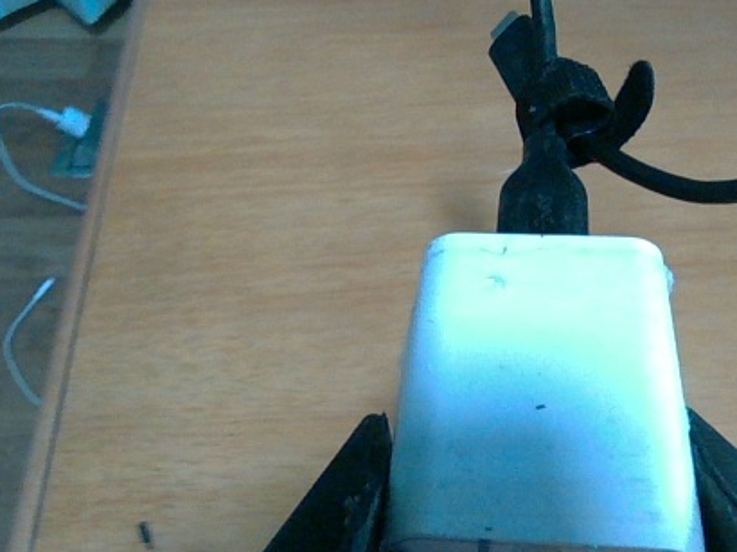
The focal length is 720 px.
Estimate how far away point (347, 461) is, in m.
0.087
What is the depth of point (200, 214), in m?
0.238
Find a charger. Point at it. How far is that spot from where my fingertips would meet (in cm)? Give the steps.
Where the fingertips would meet: at (511, 456), depth ≈ 10.2 cm
Charger: at (543, 470), depth ≈ 8.0 cm
Ahead = object depth - fingertip depth = 8.0 - 10.2 = -2.2 cm
Right of the fingertips ≈ 0.2 cm
Down from the fingertips ≈ -0.3 cm
Total distance = √(ahead² + right² + down²) = √((-2.2)² + 0.2² + (-0.3)²) = 2.2 cm
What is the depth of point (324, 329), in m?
0.207
